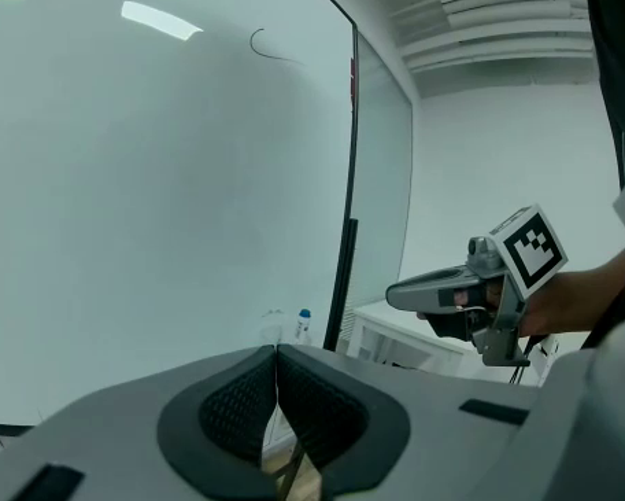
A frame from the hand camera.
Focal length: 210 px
1. Depth of pixel (213, 295) from the viewer? Reply in plain English.
From where the picture was taken, pixel (213, 295) is about 23.7 centimetres away.
2. How far from pixel (213, 295) is pixel (195, 308)? Reply in plain English.
In the real scene, pixel (195, 308) and pixel (213, 295) are separated by 2.7 centimetres, point to point.
3. Is pixel (198, 98) less than 40 centimetres away from where the picture was taken? Yes or no?
yes
4. Find the depth of pixel (165, 291). Reply in plain English.
The depth of pixel (165, 291) is 19.0 centimetres.
5. Depth of pixel (344, 185) minus depth of pixel (195, 308)? Reply in plain English.
The extra depth of pixel (344, 185) over pixel (195, 308) is 20.8 centimetres.
6. What's the 3D distance pixel (81, 205) to pixel (336, 98)? Reply in plain English.
The Euclidean distance from pixel (81, 205) to pixel (336, 98) measures 46.4 centimetres.
7. Say the depth of pixel (336, 98). Reply in plain English.
Pixel (336, 98) lies at roughly 37.8 centimetres from the camera.
8. For this image, determine the depth of pixel (81, 205). Reply in plain English.
The depth of pixel (81, 205) is 11.5 centimetres.
